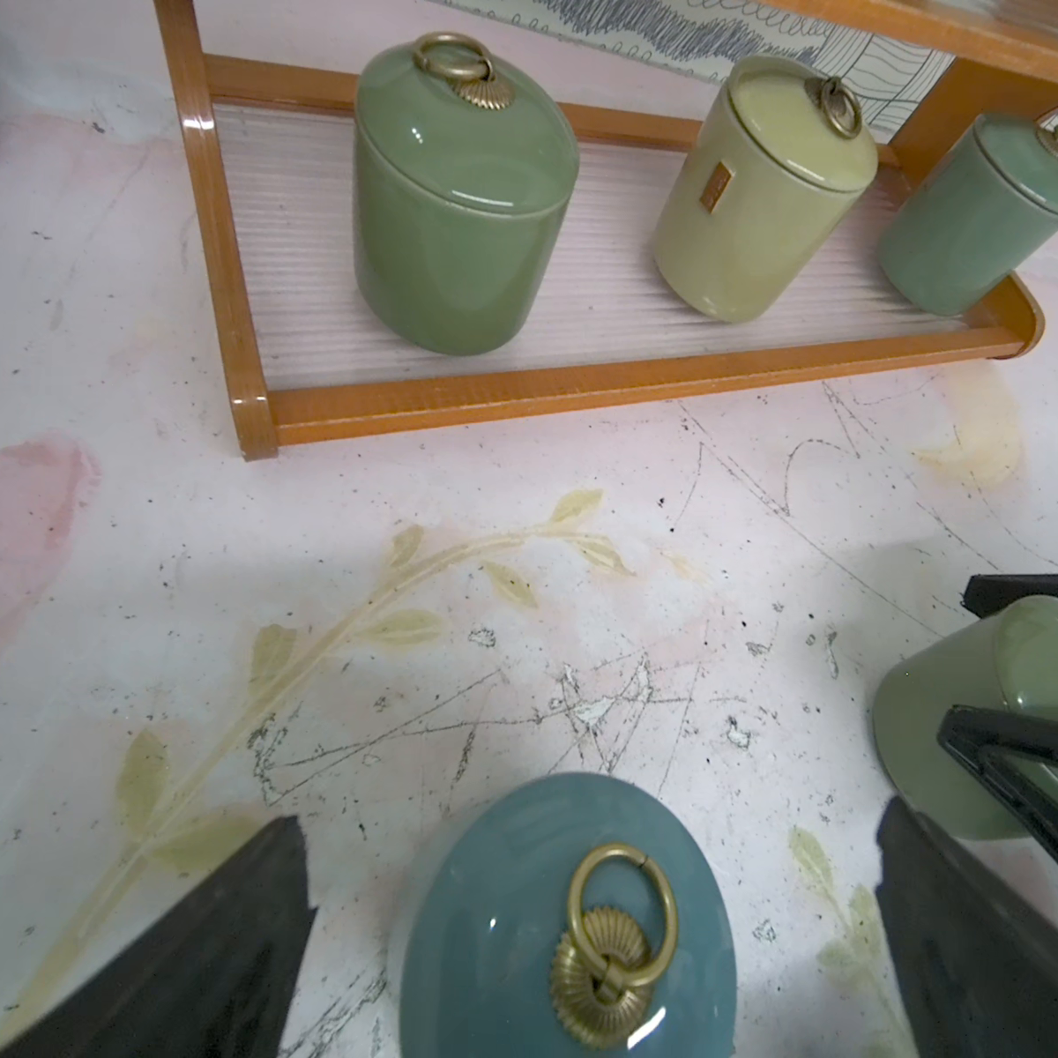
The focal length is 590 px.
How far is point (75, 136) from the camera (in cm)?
24.9
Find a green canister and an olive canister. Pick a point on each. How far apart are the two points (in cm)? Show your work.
Green canister: at (1006, 189), depth ≈ 33.2 cm
Olive canister: at (465, 137), depth ≈ 18.5 cm
Difference across the image ≈ 27.8 cm
Depth difference = 33.2 - 18.5 = 14.7 cm
Distance = √(difference across the image² + depth difference²) = √(27.8² + 14.7²) = 31.4 cm
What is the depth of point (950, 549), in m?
0.339
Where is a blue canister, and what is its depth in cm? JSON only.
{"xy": [559, 935], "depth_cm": 11.7}
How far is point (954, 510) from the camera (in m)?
0.354
